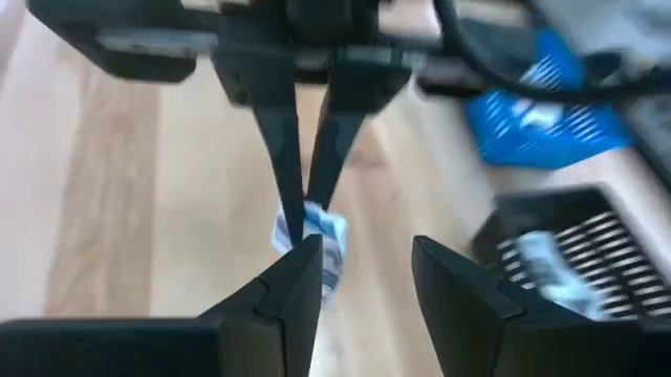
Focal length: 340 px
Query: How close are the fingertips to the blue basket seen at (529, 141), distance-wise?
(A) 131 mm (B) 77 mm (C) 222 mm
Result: C
